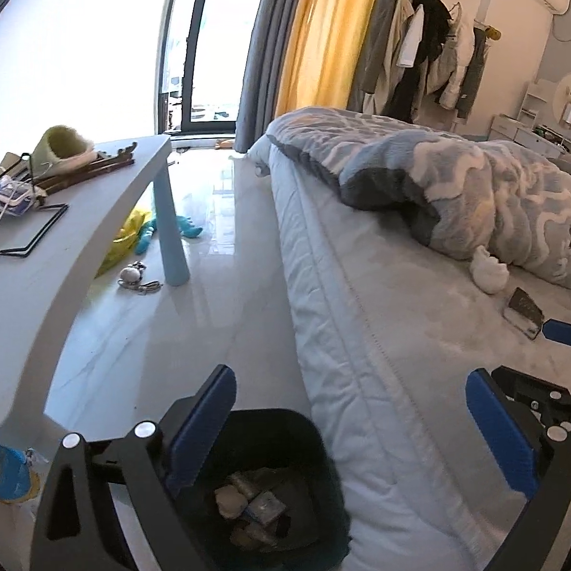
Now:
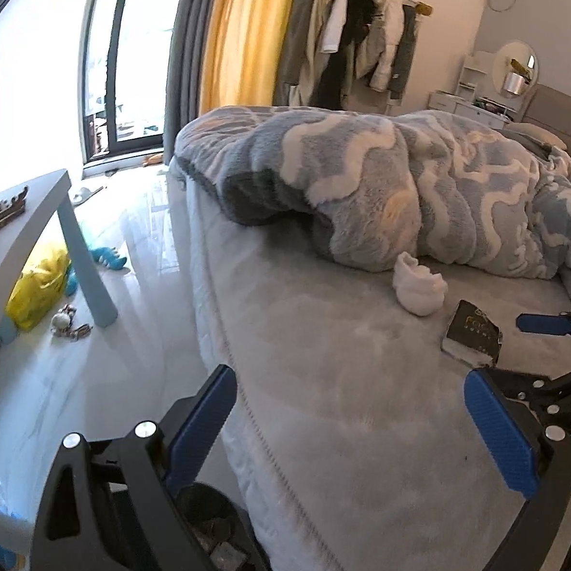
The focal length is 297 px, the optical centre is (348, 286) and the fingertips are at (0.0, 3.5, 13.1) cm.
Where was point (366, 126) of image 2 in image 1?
[467, 150]
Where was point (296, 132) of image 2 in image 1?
[422, 147]
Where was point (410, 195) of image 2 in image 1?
[491, 205]
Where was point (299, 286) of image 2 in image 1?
[407, 256]
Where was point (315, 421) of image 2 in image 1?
[427, 340]
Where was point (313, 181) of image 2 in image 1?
[433, 184]
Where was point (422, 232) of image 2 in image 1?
[494, 233]
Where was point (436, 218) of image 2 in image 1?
[505, 225]
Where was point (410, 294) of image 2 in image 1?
[484, 275]
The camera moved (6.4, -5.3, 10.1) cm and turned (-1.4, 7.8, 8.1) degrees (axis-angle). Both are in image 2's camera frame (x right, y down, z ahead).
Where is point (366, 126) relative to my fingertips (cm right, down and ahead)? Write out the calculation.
In image 1: (467, 150)
Lens distortion: too large to triangulate
Depth by eye ≈ 24.2 cm
Right of the camera ≈ 1.6 cm
Down from the camera ≈ -14.6 cm
From the fingertips = (right, down, depth) − fingertips = (1.6, -14.6, 24.2) − (0.0, 3.5, 13.1) = (1.6, -18.1, 11.1) cm
Would closing now pinch that exact spot? no
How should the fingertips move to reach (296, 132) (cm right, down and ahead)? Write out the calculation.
In image 1: (422, 147)
Lens distortion: too large to triangulate
Depth by eye ≈ 22.0 cm
Right of the camera ≈ -4.4 cm
Down from the camera ≈ -12.8 cm
From the fingertips = (right, down, depth) − fingertips = (-4.4, -12.8, 22.0) − (0.0, 3.5, 13.1) = (-4.4, -16.3, 8.9) cm
Would closing now pinch that exact spot? no
